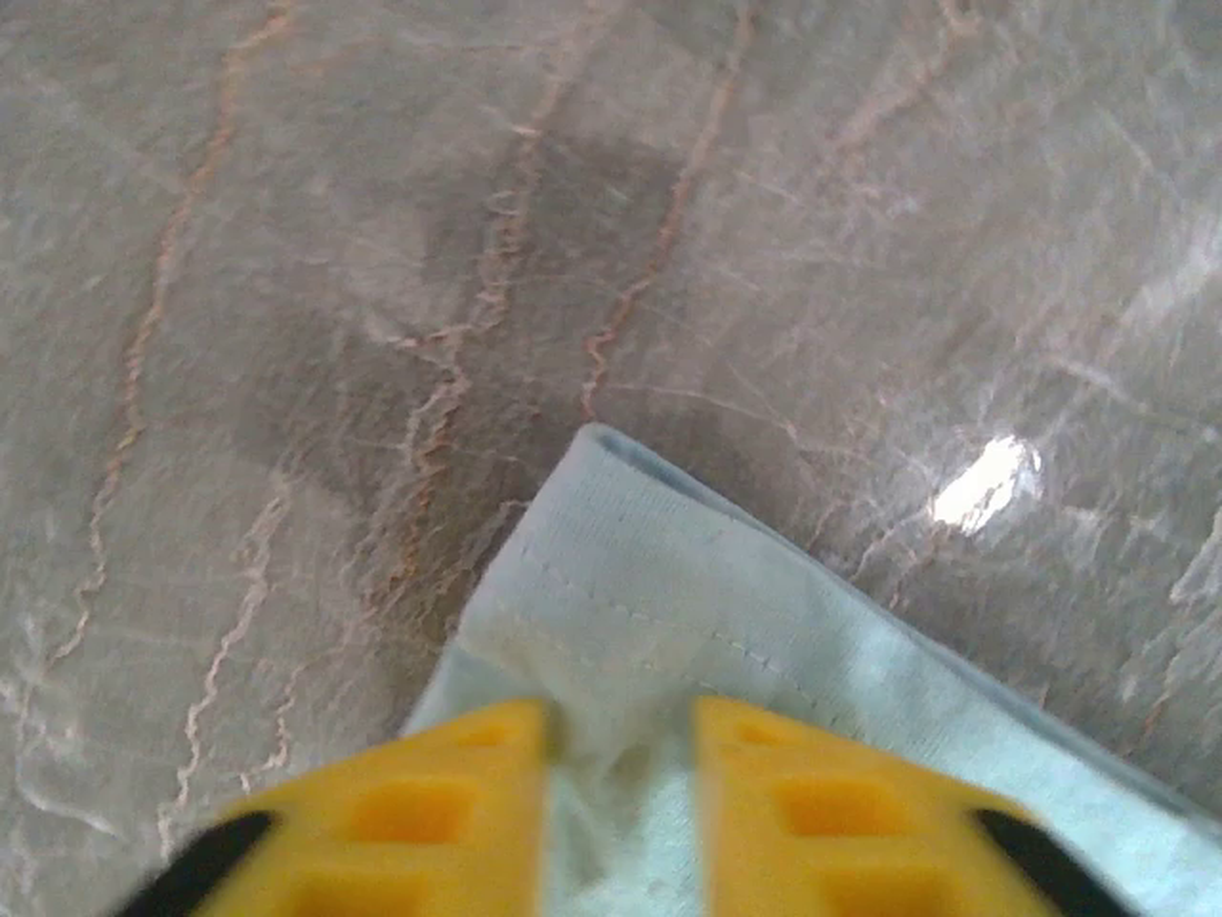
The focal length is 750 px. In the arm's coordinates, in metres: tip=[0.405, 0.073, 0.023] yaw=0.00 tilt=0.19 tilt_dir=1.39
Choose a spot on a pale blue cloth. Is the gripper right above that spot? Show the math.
Pale blue cloth: pixel (634, 597)
Spot straight below the gripper: (621, 733)
Gap right in the image ≈ 0.001 m
Gap up in the image ≈ 0.019 m
Image right, in the arm's axes = (cos(yaw), sin(yaw)) = (cos(0.00), sin(0.00)) = (1.000, 0.000)
Image up, in the arm's axes = (-sin(yaw), cos(yaw)) = (0.000, 1.000)
Move = gap right × image right + gap up × image up = 0.001 × (1.000, 0.000) + 0.019 × (0.000, 1.000) = (0.001, 0.019) m
Goal = tip + move = (0.405, 0.073) + (0.001, 0.019) = (0.406, 0.092) m
Distance to move = √(0.001² + 0.019²) = 0.019 m
Lined up (within 0.02 m)? 0.019 < 0.02, so yes
